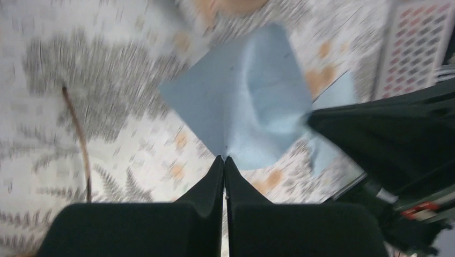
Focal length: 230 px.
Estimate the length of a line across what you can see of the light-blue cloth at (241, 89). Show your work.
Real span ≈ 11.6 cm
Opposite edges: (213, 49), (285, 151)
Apparent span = √((285 − 213)² + (151 − 49)²) = 125 px
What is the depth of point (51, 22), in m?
0.160
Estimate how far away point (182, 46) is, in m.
0.214
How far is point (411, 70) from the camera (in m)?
0.370
